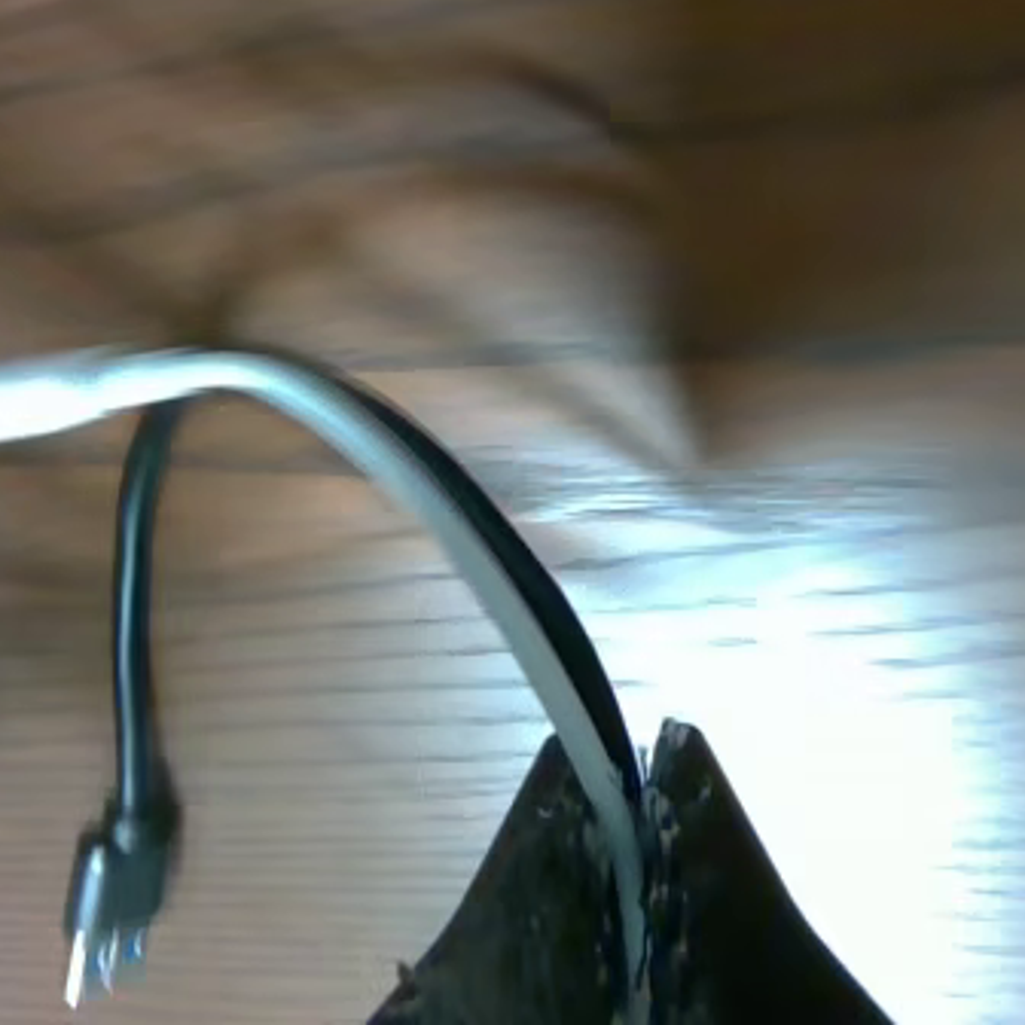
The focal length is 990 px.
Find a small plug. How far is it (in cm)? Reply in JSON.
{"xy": [126, 852], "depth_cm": 16.5}
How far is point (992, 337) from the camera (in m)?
0.11
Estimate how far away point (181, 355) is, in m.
0.13
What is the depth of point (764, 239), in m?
0.11
